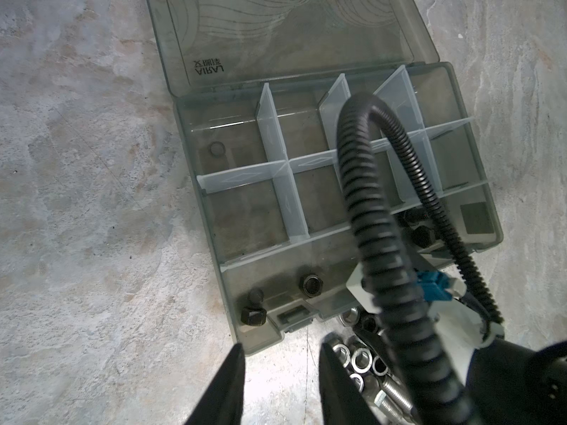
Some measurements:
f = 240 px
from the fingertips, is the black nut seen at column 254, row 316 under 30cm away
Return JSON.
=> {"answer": true}
